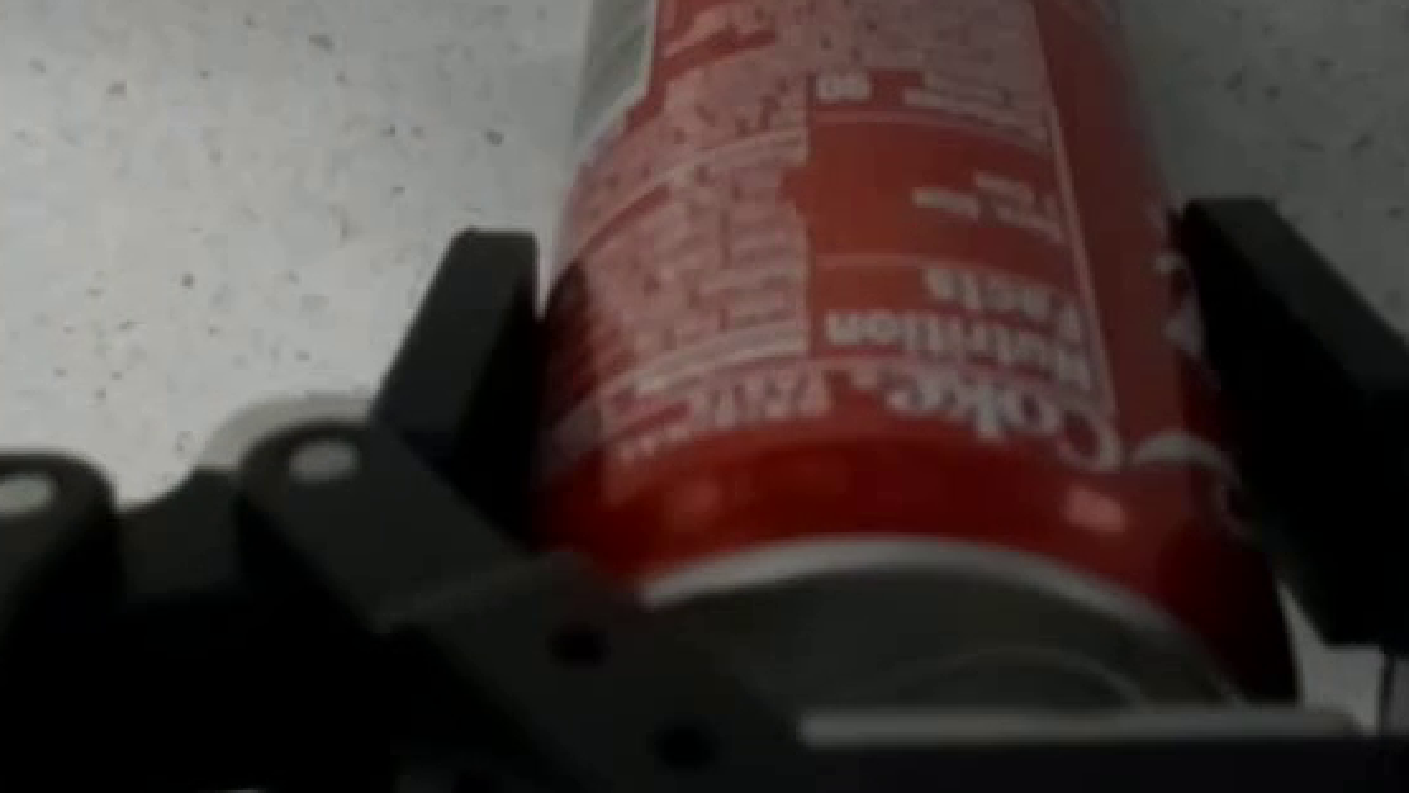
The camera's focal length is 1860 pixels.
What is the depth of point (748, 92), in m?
0.150
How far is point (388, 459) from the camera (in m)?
0.121
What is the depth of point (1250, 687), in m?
0.119
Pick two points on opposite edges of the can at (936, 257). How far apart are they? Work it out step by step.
True size ≈ 4.9 cm
Opposite edges: (556, 257), (1177, 257)
Size in the image = 1177 − 556 = 621 px
